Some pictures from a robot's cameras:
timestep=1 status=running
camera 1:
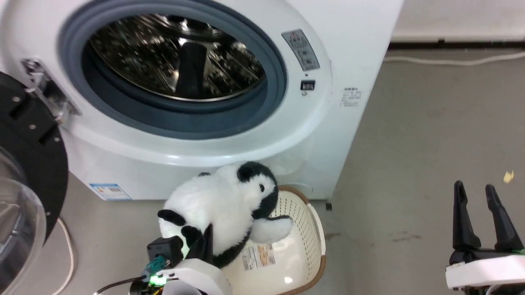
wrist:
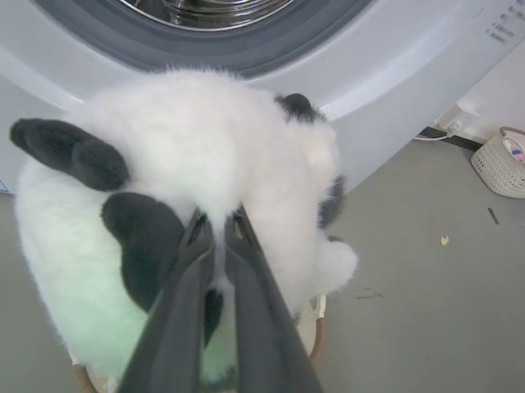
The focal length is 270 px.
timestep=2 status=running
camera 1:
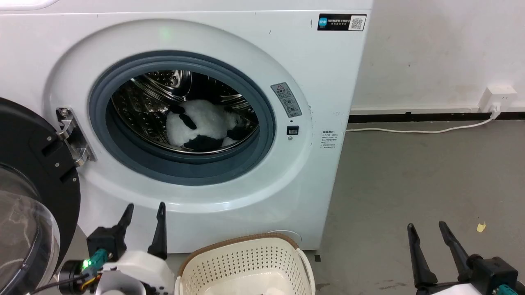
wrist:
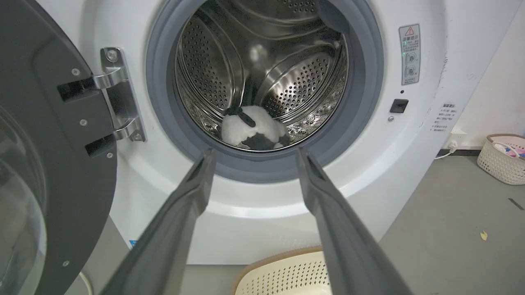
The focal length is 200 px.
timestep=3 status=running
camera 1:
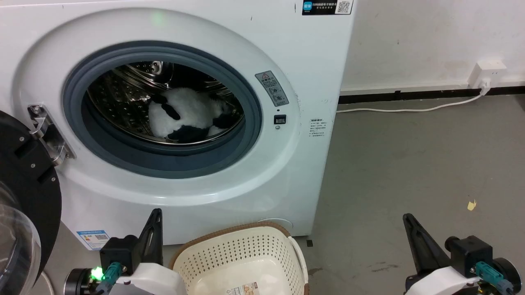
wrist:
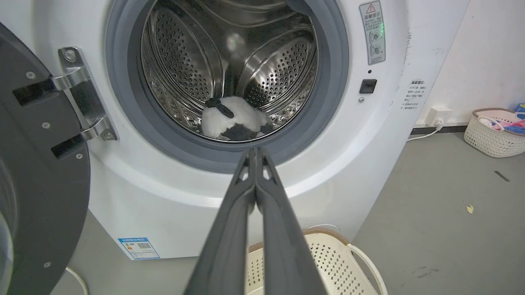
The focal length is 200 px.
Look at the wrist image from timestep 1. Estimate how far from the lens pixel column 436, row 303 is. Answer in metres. Approximately 0.677 m.
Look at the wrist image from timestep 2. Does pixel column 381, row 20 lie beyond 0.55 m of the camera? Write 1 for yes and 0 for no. 0
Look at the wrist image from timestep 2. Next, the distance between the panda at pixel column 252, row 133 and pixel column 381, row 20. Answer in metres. Approximately 0.307 m.
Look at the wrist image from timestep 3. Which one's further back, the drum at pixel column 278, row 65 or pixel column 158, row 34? The drum at pixel column 278, row 65.
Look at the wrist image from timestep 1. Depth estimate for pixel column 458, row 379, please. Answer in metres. Approximately 0.582 m.
